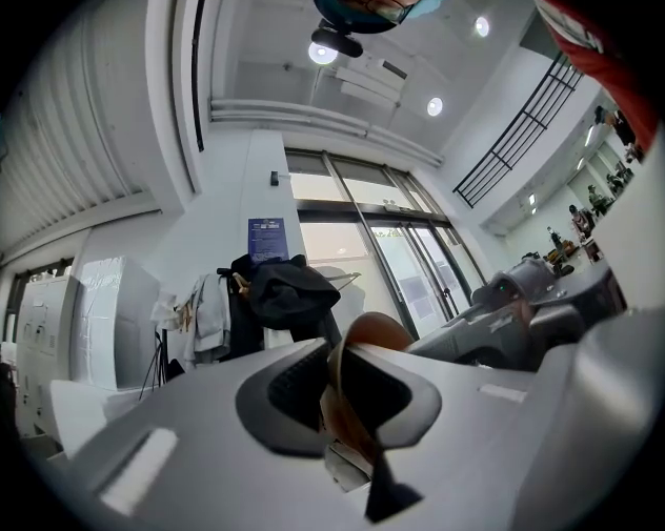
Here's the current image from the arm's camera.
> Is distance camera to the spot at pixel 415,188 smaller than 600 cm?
Yes
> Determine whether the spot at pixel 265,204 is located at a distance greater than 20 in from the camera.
Yes
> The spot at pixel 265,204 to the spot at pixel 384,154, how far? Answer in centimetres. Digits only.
372
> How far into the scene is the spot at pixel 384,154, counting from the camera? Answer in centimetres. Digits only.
350
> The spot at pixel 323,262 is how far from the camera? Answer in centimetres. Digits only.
175
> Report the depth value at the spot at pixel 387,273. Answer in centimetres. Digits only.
180
